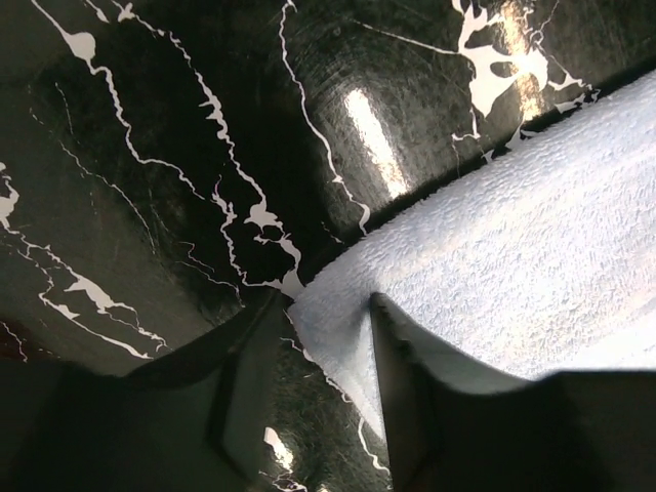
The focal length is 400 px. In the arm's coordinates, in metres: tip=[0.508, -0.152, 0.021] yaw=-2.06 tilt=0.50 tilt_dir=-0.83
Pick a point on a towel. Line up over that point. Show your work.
Towel: pixel (525, 263)
Going straight down, the gripper lands at: (323, 297)
Error right in the picture ≈ 0.081 m
Error up in the picture ≈ 0.010 m
Picture right, in the arm's axes = (cos(yaw), sin(yaw)) = (cos(-2.06), sin(-2.06)) = (-0.470, -0.883)
Picture up, in the arm's axes = (-sin(yaw), cos(yaw)) = (0.883, -0.470)
Move = error right × picture right + error up × picture up = 0.081 × (-0.470, -0.883) + 0.010 × (0.883, -0.470) = (-0.029, -0.076) m
Goal = tip + move = (0.508, -0.152) + (-0.029, -0.076) = (0.479, -0.228) m
Length of the move = √((-0.029)² + (-0.076)²) = 0.081 m
Lined up to begin with (within 0.02 m)? 0.081 ≥ 0.02, so no
